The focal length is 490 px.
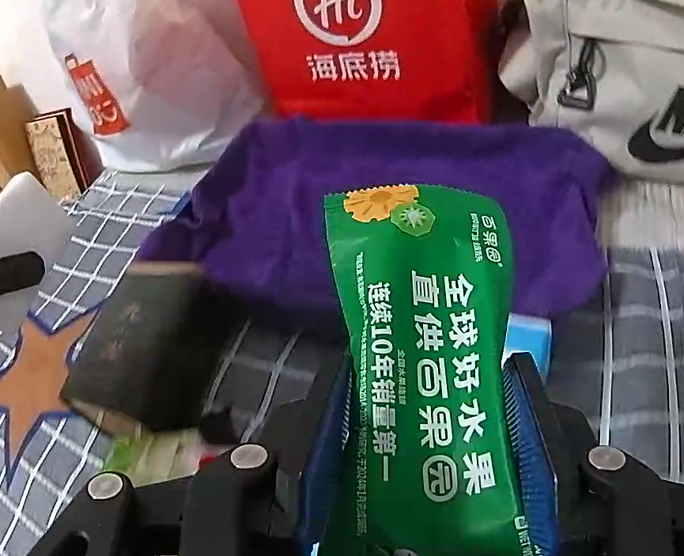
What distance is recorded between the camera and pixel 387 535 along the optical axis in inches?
3.63

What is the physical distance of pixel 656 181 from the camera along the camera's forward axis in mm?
357

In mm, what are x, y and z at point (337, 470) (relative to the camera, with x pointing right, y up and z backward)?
(-2, -40, -97)

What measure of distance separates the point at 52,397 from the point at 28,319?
12.0 centimetres

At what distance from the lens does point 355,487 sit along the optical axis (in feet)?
0.324

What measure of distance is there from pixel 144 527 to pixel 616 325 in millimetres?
298

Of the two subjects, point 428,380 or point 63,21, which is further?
point 63,21

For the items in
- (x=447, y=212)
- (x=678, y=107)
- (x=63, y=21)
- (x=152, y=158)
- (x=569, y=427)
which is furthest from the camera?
(x=152, y=158)

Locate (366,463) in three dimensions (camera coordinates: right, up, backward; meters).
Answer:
(0.004, -0.040, -0.101)

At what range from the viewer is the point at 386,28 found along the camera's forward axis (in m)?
0.381

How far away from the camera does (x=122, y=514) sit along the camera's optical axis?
0.223 ft

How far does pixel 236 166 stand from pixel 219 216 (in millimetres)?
66

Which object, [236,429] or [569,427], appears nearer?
[569,427]

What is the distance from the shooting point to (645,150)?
336 mm

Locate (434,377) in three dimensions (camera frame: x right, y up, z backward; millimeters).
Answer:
(21, -23, -110)

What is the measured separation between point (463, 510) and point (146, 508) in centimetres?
6.3

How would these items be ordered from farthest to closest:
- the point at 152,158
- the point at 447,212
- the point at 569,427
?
the point at 152,158, the point at 447,212, the point at 569,427

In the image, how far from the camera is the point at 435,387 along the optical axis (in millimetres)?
108

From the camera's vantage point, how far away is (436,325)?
117mm

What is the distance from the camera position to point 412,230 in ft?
0.432

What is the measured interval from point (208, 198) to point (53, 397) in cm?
23.4

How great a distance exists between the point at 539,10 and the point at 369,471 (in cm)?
38.1
